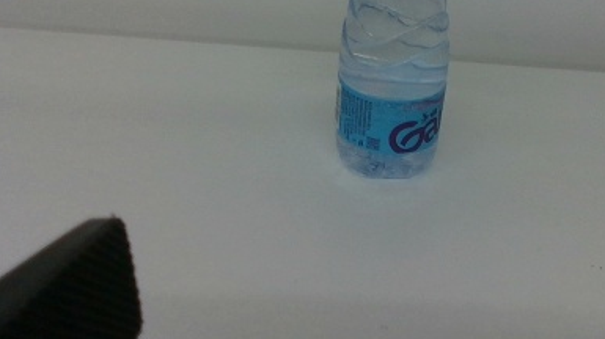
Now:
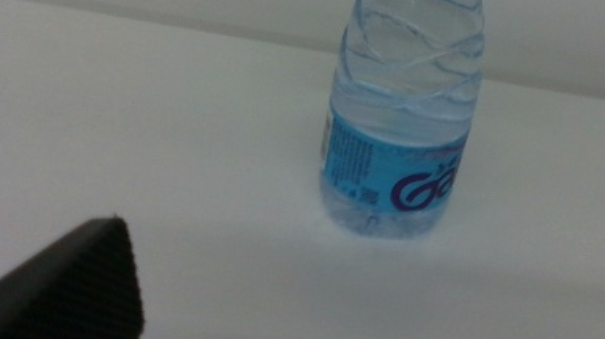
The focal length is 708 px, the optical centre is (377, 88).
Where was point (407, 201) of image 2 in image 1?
[402, 145]
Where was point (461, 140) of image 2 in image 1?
[439, 94]
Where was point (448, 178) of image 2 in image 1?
[432, 125]
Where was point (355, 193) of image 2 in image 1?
[363, 142]
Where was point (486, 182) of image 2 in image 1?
[469, 137]
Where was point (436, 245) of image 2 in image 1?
[430, 183]
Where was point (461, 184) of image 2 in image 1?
[449, 140]
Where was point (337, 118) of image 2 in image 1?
[344, 86]
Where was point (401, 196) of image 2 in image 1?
[397, 141]
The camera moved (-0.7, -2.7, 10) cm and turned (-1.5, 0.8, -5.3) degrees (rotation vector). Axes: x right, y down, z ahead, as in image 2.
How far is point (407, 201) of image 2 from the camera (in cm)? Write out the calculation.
Match in image 1: (402, 145)
Lens distortion: small
With the camera's turn undone = (402, 145) rotated by (1.5, -0.8, 5.3) degrees = (388, 128)
Parallax in y = 128 - 201 = -73 px
Pixels from centre = 128 - 88 = 40 px
Depth = (focal length * move down - pixels from centre * move ahead) / parallax = (708 * (-2.7) - 40 * 10) / (-73) = (-1911.6 - 400) / (-73) = -2311.6 / (-73) = 31.7 cm
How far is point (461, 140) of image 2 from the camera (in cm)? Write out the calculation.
Match in image 1: (439, 94)
Lens distortion: small
With the camera's turn undone = (439, 94) rotated by (1.5, -0.8, 5.3) degrees = (429, 81)
Parallax in y = 81 - 140 = -59 px
Pixels from centre = 81 - 88 = -7 px
Depth = (focal length * move down - pixels from centre * move ahead) / parallax = (708 * (-2.7) - (-7) * 10) / (-59) = (-1911.6 - (-70)) / (-59) = -1841.6 / (-59) = 31.2 cm
